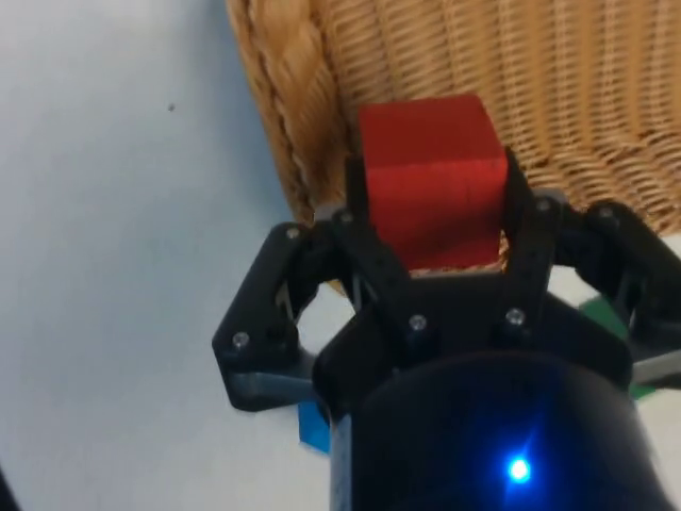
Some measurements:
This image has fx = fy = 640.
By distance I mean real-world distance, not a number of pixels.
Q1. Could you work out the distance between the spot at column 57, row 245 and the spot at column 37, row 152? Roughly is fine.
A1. 2 in

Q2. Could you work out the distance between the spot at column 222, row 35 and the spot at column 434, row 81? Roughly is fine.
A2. 4 in

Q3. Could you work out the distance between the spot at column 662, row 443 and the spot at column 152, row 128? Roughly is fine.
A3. 18 in

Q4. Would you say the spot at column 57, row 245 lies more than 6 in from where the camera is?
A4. yes

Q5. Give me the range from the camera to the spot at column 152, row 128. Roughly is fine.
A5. 13 in

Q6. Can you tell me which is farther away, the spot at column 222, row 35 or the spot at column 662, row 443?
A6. the spot at column 662, row 443

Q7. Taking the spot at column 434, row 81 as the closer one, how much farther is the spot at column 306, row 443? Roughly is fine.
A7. 4 in

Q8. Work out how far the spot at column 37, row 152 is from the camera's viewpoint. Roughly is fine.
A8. 13 in

